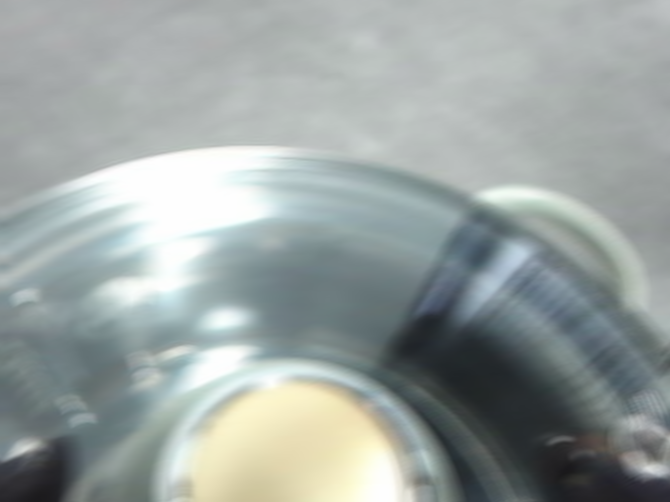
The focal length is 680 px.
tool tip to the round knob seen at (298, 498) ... 0.6 inches
